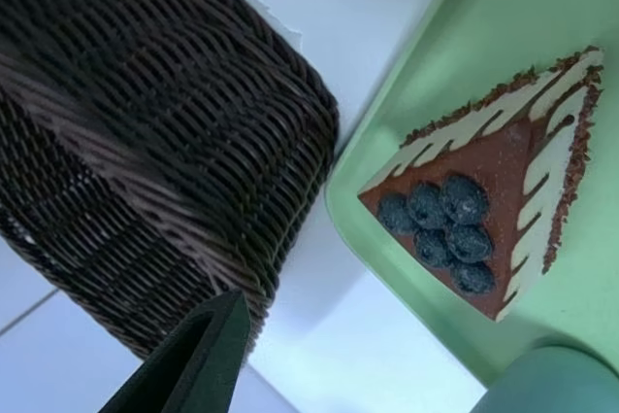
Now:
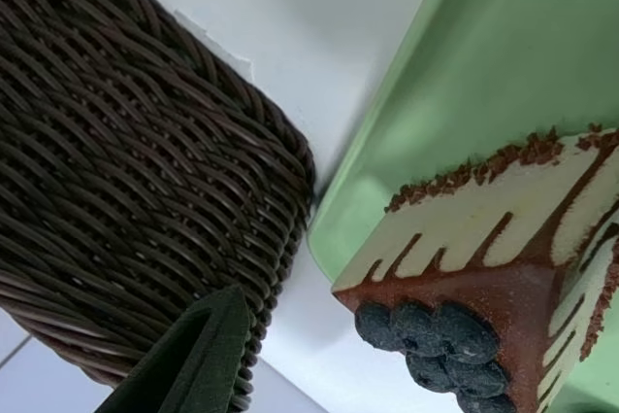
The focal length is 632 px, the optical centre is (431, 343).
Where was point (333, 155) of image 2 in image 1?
[356, 115]
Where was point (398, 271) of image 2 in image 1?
[415, 164]
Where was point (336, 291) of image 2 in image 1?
[361, 193]
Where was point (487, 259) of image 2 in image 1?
[485, 132]
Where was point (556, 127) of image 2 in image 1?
[534, 67]
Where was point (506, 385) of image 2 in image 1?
[490, 249]
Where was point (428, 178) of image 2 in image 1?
[436, 120]
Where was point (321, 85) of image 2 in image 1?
[357, 50]
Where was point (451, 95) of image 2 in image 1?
[460, 49]
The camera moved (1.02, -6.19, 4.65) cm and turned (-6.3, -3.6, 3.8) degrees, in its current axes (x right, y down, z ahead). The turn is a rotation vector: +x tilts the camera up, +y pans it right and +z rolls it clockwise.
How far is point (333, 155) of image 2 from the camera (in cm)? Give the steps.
Match in image 1: (356, 115)
Lens distortion: small
Corrected for the turn = (356, 115) rotated by (6.3, 3.6, -3.8) degrees = (376, 39)
Parallax in y = 39 - 155 = -116 px
Pixels from centre = 39 - 343 = -304 px
Depth = (focal length · move down - pixels from centre · move ahead) / parallax = (632 · (-6.19) - (-304) · 4.65) / (-116) = (-3912.08 - (-1413.6)) / (-116) = -2498.48 / (-116) = 21.5 cm
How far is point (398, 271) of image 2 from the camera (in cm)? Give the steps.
Match in image 1: (415, 164)
Lens distortion: small
Corrected for the turn = (415, 164) rotated by (6.3, 3.6, -3.8) degrees = (440, 86)
Parallax in y = 86 - 271 = -185 px
Pixels from centre = 86 - 343 = -257 px
Depth = (focal length · move down - pixels from centre · move ahead) / parallax = (632 · (-6.19) - (-257) · 4.65) / (-185) = (-3912.08 - (-1195.05)) / (-185) = -2717.03 / (-185) = 14.7 cm
